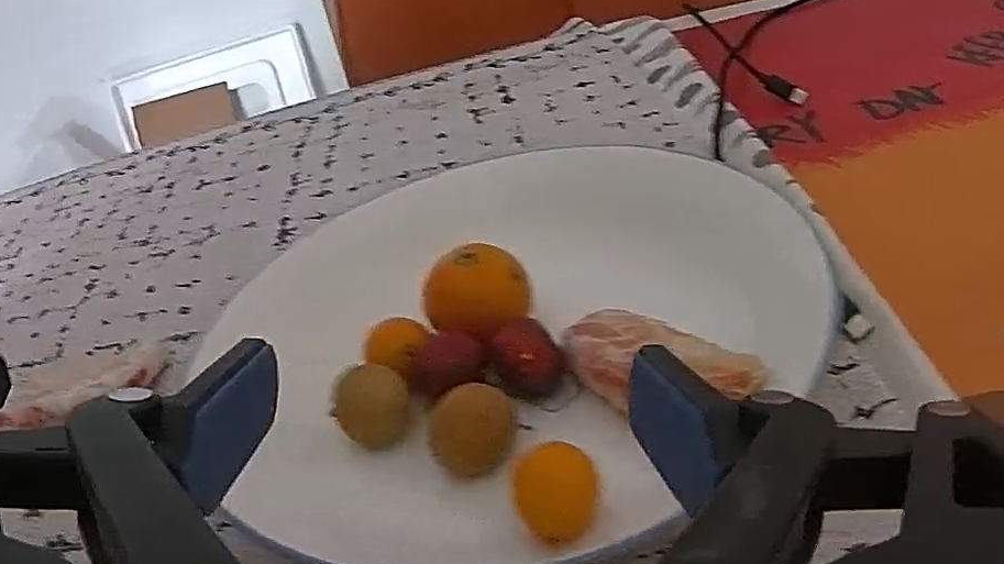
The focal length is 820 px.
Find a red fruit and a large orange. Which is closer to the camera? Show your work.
Red fruit: pixel (526, 355), depth ≈ 24.1 cm
Large orange: pixel (477, 286), depth ≈ 26.8 cm
Comparison: 24.1 < 26.8
Closer to the camera: red fruit
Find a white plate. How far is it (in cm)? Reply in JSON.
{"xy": [666, 235], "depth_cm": 28.5}
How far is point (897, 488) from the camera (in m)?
0.079
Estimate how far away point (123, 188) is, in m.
0.534
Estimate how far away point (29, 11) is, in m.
1.707
